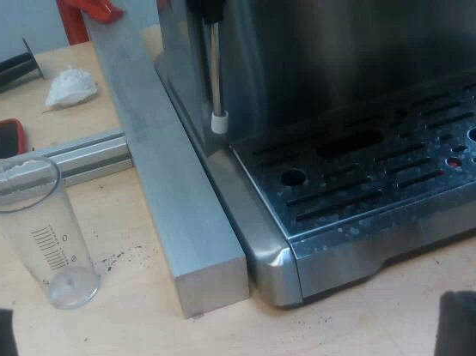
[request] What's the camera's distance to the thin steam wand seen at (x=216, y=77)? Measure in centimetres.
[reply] The depth is 37.6 centimetres.
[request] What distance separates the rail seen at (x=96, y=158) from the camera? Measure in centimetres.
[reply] 48.4 centimetres from the camera.
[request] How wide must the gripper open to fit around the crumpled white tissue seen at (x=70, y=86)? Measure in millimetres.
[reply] My estimate is 53 millimetres.
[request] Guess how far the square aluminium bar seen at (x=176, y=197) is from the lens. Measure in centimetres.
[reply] 40.0 centimetres or so.
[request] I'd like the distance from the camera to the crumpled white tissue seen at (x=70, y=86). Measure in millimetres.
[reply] About 571 millimetres.
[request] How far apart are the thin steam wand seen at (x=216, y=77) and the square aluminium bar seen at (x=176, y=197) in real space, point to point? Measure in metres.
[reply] About 0.094 metres apart.
